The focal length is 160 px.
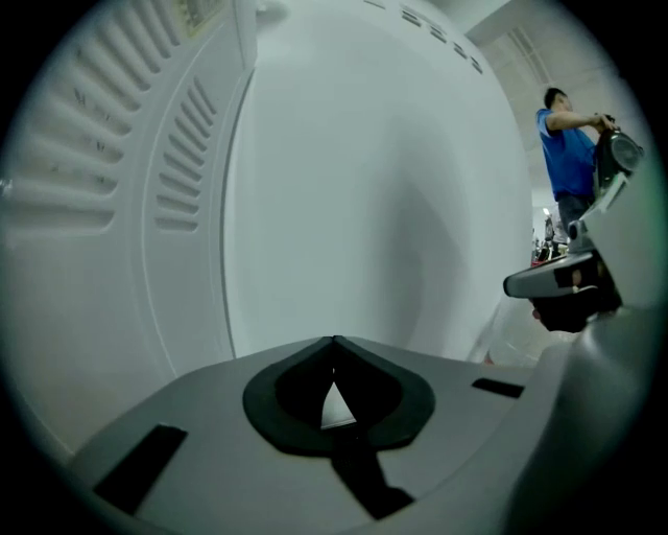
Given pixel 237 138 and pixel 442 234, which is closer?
pixel 237 138

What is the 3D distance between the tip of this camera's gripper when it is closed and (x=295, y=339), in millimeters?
114

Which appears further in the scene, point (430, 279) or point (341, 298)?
point (430, 279)

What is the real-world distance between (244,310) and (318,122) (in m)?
0.249

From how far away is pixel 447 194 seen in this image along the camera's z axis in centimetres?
21.8

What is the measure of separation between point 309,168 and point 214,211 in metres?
0.115

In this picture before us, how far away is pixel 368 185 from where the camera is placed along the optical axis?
7.26 inches

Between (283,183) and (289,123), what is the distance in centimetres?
7.9

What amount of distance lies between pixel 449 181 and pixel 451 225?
0.077m

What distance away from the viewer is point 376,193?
189 mm

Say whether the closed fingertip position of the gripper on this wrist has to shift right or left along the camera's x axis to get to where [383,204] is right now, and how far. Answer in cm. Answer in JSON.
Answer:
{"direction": "right", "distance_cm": 5.9}

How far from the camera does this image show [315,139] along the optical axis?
6.27 inches

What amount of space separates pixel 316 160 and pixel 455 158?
26.1cm

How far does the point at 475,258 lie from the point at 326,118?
368 millimetres

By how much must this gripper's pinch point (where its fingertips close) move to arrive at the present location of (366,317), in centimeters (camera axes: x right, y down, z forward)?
(4.1, 2.3, 10.6)

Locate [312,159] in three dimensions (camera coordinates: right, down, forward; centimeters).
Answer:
(-2.3, -12.2, 16.3)

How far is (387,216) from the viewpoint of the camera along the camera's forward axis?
19.8 centimetres

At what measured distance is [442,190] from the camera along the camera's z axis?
0.703 ft

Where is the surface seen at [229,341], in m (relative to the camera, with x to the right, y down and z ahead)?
(-0.133, 0.099, 0.169)

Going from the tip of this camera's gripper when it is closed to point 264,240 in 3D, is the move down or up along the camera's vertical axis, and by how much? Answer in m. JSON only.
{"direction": "up", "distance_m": 0.079}

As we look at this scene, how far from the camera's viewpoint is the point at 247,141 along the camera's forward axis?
0.141m

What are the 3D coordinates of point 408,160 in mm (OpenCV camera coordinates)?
(111, -151, 192)

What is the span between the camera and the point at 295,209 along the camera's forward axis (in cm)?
16.9

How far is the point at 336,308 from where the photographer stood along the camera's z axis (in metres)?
0.202
